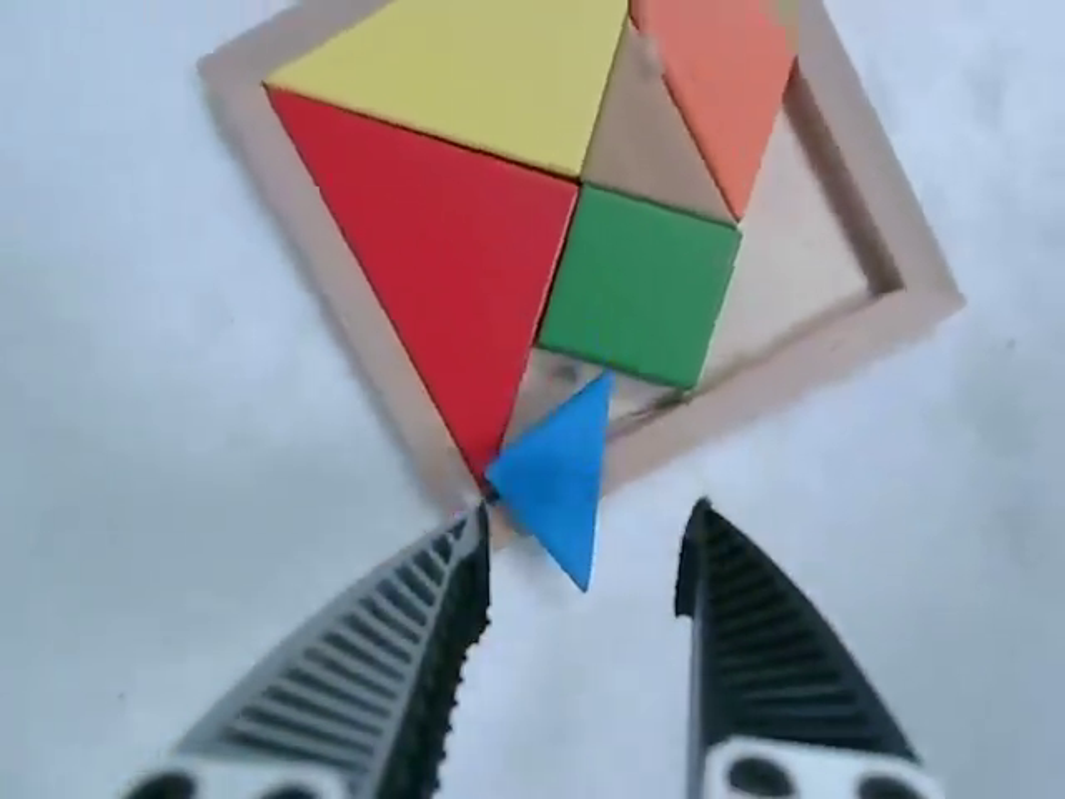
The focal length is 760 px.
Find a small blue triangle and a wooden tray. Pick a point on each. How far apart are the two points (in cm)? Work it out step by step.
Small blue triangle: at (558, 475), depth ≈ 15.3 cm
Wooden tray: at (836, 163), depth ≈ 15.5 cm
Gap across the image ≈ 8.5 cm
Depth gap = 15.5 - 15.3 = 0.2 cm
Distance = √(gap across the image² + depth gap²) = √(8.5² + 0.2²) = 8.5 cm
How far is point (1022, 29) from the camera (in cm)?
15.1
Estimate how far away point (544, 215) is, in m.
0.153
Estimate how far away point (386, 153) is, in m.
0.151
